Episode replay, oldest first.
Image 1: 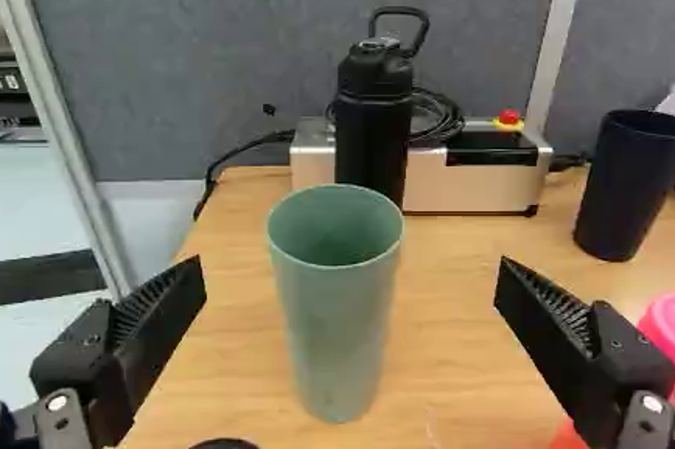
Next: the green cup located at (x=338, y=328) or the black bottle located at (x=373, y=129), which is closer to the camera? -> The closer one is the green cup.
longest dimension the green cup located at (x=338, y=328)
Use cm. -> close to 17.6 cm
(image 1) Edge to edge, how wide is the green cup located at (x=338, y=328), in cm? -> Best guess: 7.1 cm.
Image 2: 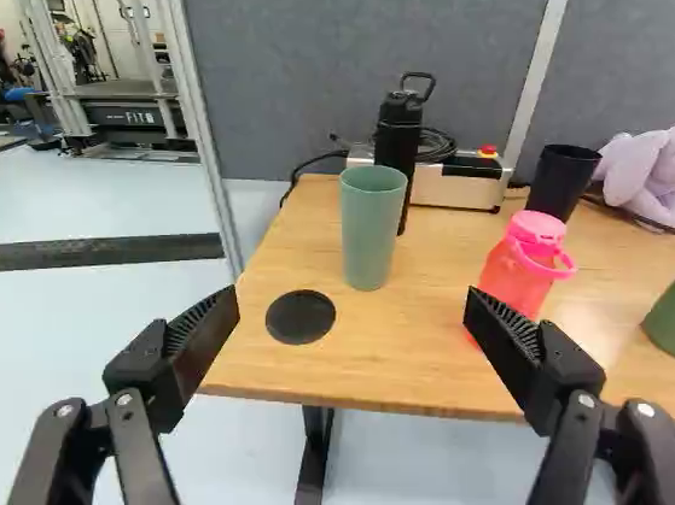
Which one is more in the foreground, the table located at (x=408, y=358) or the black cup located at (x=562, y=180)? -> The table sits closer.
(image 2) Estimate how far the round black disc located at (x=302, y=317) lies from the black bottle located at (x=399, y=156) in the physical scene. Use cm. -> ~28.9 cm
